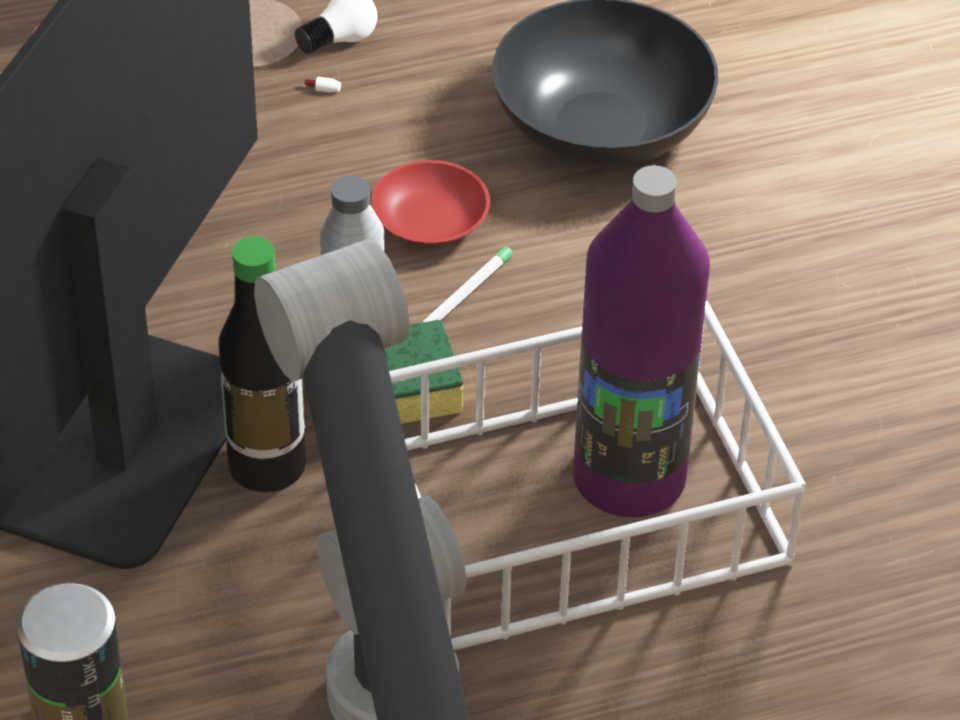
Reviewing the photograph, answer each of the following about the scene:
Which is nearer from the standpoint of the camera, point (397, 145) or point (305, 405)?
point (305, 405)

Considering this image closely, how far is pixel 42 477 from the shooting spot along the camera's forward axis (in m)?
2.067

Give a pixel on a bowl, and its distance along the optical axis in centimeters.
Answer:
[604, 80], 239.3 centimeters

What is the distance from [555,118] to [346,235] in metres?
0.339

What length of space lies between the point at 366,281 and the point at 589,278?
23.6 centimetres

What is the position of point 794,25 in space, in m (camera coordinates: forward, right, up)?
(2.458, 0.286, 0.304)

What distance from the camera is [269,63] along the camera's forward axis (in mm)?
2405

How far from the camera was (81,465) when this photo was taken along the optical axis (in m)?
2.076

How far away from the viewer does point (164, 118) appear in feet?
6.613

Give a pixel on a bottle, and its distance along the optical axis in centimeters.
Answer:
(640, 352), 192.7 centimeters

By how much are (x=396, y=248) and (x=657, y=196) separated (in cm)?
44.5

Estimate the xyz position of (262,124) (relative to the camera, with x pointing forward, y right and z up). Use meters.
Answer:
(2.357, -0.189, 0.205)

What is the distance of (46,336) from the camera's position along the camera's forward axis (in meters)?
1.922

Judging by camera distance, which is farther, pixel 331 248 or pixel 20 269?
pixel 331 248

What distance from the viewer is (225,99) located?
2124 mm

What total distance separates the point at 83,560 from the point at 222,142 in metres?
0.356

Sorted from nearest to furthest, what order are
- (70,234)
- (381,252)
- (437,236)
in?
1. (381,252)
2. (70,234)
3. (437,236)

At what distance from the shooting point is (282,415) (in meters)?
2.016

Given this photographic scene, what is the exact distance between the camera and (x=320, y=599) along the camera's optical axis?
2004 mm
